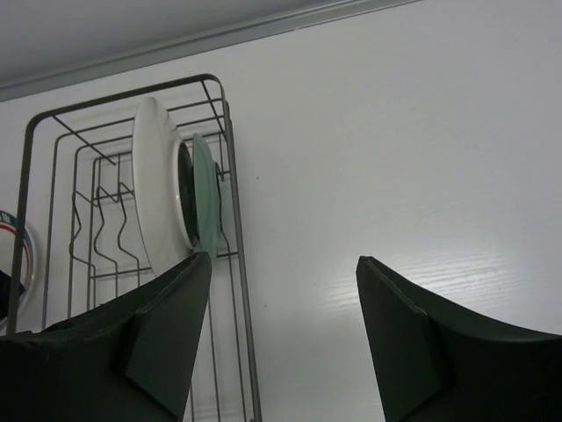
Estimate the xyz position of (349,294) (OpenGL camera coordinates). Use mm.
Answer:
(73, -93, -408)

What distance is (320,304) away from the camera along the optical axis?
0.410 meters

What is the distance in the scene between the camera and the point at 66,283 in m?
0.469

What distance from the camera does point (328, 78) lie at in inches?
19.48

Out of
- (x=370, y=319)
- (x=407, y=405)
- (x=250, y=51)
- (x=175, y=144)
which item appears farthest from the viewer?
(x=250, y=51)

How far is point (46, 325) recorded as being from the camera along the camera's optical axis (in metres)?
0.457

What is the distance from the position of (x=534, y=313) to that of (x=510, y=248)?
0.073m

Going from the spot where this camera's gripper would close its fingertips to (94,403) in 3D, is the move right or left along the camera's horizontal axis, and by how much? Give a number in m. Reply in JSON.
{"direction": "left", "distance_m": 0.033}

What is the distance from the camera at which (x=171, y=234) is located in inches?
12.45

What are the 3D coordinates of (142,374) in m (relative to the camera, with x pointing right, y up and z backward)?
(-0.034, -0.038, -0.081)

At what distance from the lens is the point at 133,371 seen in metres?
0.076

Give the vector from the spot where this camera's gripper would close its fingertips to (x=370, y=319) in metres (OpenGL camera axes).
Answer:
(0.034, -0.017, 0.020)

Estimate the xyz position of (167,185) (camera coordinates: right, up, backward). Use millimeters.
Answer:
(-107, 27, -306)

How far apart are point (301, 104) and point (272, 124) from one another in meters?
0.051

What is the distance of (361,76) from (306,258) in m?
0.268

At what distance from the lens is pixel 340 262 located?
0.420 meters

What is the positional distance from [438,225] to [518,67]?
24.7 centimetres

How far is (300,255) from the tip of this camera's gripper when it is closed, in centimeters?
28.3

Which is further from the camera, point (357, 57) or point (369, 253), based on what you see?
point (357, 57)

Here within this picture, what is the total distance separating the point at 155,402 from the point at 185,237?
10.10 inches

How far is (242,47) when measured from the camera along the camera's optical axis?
21.11 inches

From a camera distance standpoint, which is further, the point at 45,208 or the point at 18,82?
the point at 18,82

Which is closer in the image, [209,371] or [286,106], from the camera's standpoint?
[209,371]

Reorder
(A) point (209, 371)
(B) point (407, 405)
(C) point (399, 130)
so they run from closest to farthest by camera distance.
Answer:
1. (B) point (407, 405)
2. (A) point (209, 371)
3. (C) point (399, 130)

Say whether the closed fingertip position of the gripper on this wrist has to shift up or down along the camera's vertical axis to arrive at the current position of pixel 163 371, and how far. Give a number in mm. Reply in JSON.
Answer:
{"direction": "down", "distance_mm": 21}

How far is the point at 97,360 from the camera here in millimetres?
62

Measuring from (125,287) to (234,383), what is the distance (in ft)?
0.624
